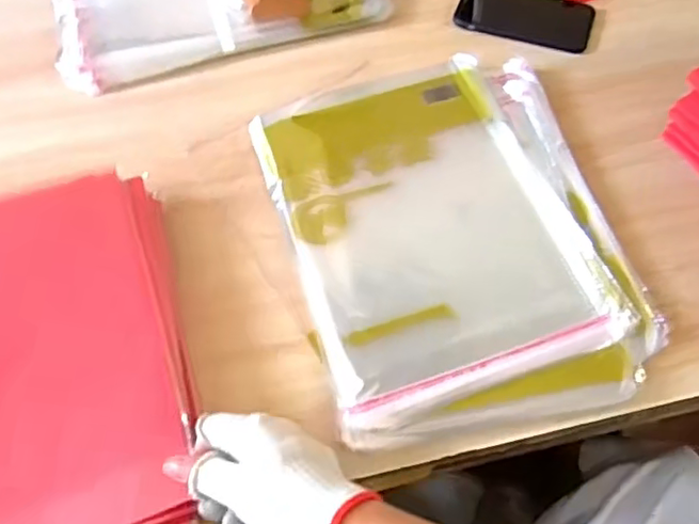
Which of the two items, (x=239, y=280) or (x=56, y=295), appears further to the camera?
(x=239, y=280)

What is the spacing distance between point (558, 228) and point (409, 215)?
0.133 m

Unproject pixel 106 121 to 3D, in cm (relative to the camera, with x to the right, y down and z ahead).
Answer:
(-23.9, -14.1, 70.6)

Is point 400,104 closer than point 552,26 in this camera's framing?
Yes

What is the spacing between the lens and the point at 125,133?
697 millimetres

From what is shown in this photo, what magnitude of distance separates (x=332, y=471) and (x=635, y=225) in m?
0.355

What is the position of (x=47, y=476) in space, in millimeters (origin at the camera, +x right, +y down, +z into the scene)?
(-206, 148, 490)

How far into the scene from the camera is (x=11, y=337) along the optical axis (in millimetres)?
515

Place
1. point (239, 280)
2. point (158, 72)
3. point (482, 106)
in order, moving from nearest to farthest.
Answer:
point (239, 280) → point (482, 106) → point (158, 72)

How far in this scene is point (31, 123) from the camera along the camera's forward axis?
71.4 cm

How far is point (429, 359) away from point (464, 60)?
328 millimetres

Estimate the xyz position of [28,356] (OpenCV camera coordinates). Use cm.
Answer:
(-22.8, 6.8, 51.3)

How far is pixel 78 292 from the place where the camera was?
53.7 cm

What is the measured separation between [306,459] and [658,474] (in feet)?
1.191

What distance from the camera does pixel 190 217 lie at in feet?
2.033

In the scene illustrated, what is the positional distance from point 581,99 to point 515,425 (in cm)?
36.1

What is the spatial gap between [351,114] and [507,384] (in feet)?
1.021

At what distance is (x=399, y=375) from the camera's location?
0.535 m

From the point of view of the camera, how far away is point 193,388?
0.540 metres

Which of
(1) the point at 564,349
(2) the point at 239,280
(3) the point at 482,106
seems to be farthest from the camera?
(3) the point at 482,106

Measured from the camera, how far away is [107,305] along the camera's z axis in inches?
21.18

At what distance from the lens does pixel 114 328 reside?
53.3cm

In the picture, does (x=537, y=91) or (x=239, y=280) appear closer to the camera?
(x=239, y=280)
